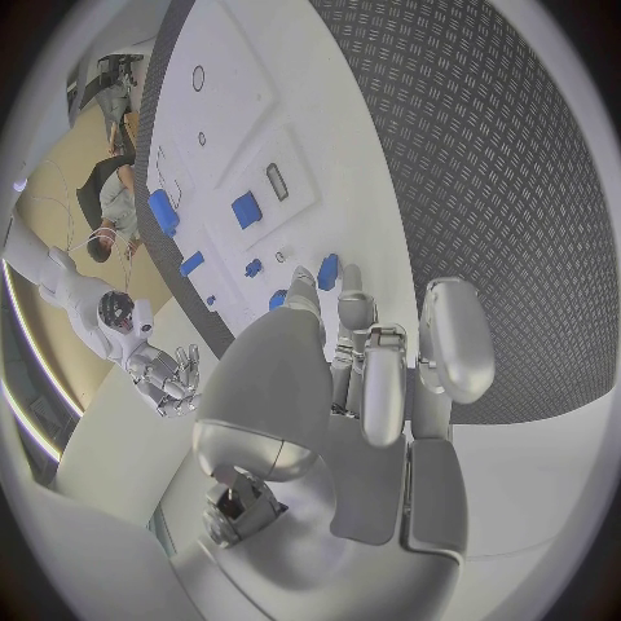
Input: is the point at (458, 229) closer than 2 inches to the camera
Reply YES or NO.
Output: NO.
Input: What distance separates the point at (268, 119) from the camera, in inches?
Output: 3.9
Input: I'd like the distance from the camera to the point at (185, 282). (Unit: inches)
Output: 15.3
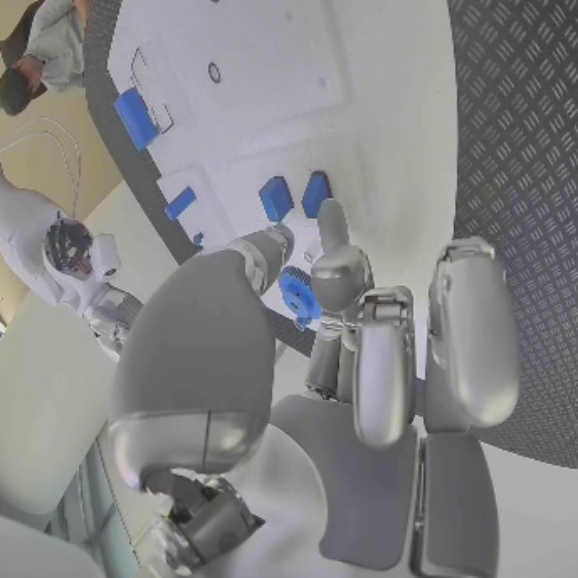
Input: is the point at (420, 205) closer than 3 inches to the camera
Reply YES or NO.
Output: NO.
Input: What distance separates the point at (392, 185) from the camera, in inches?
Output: 4.4
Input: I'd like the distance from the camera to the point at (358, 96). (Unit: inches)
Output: 3.6
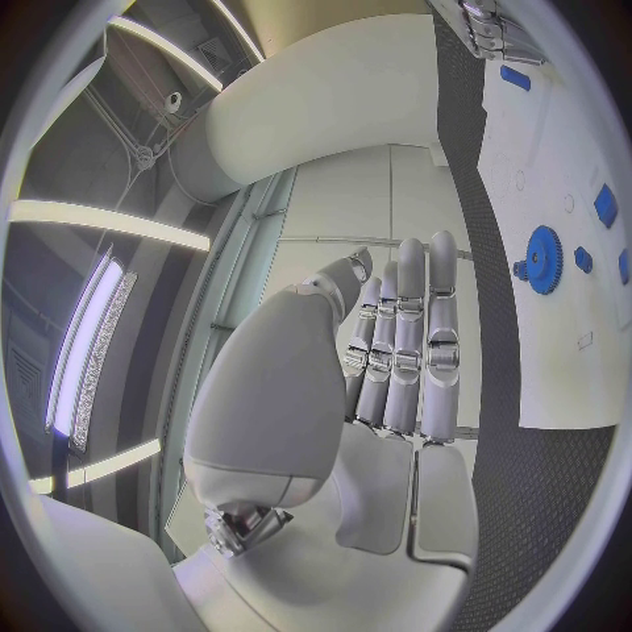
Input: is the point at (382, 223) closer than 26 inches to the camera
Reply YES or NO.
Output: NO.
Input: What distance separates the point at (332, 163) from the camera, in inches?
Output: 51.7
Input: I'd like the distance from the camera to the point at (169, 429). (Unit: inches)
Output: 51.2
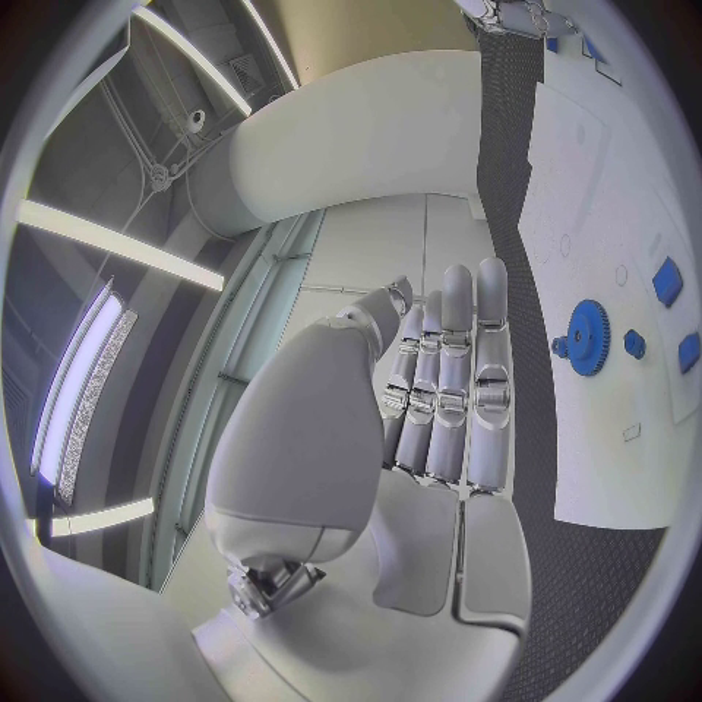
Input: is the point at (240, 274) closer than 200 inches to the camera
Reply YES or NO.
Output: YES.
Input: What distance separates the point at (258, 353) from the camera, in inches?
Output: 61.8
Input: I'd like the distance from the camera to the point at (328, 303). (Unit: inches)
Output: 46.8
